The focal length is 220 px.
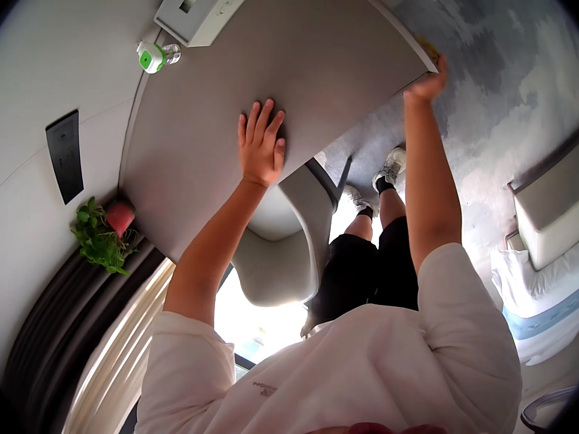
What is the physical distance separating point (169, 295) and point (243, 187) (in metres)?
0.246

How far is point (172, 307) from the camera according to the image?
0.291 metres

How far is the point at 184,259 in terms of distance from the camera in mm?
316

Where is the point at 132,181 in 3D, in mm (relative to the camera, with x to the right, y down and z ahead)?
(-613, -133, 709)

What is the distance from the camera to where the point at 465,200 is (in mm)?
1052

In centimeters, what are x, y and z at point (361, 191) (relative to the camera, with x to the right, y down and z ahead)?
(42.6, -14.9, 126.9)

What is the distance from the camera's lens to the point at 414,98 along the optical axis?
30.9 cm

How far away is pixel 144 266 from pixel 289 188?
34.56 inches

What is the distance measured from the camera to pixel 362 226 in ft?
3.337

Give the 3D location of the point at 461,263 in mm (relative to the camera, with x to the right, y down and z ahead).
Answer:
(232, 66, 231)

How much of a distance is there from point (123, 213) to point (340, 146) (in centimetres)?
112.8

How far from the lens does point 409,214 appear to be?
1.091ft

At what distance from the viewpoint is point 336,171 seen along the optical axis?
1.212 metres

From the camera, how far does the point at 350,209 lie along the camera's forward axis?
1216 millimetres

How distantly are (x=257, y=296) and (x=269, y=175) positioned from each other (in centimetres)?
68.1

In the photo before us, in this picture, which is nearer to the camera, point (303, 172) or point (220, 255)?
point (220, 255)

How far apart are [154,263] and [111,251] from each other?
1.416 feet

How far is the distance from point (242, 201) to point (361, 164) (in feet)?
3.010

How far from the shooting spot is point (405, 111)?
0.341 metres
